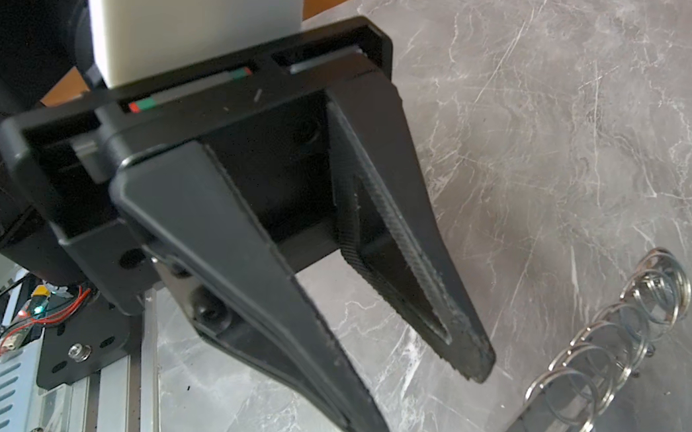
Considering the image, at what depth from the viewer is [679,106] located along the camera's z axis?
0.293 metres

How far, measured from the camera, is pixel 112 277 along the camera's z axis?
146 millimetres

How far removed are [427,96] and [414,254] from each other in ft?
1.052

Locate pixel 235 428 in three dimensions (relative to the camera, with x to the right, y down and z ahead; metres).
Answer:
(-0.063, 0.119, 0.281)

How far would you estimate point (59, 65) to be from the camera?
8.29 inches

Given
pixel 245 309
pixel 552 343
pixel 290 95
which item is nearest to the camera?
pixel 245 309

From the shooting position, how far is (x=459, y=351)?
4.42 inches

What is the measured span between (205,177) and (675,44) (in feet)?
1.304

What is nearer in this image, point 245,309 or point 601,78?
point 245,309

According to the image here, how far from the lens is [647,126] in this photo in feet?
0.964

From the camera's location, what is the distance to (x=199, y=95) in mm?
126

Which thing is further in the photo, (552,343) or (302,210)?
(552,343)

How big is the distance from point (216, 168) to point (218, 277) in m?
0.025

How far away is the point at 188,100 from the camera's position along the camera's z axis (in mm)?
125

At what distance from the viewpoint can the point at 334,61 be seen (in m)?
0.140

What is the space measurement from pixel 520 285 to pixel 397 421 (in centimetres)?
10.5

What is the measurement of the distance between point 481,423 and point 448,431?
18 mm

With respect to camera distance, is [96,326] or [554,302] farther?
[96,326]

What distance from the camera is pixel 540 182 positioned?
0.988ft

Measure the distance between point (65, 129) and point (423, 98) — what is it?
32.7 cm

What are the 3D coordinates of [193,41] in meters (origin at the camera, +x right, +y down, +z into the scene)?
(-0.038, -0.043, 0.132)

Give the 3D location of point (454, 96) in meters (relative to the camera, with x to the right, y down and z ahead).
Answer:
(0.098, -0.101, 0.395)

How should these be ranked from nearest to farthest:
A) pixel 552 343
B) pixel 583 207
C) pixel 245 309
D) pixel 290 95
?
pixel 245 309 < pixel 290 95 < pixel 552 343 < pixel 583 207
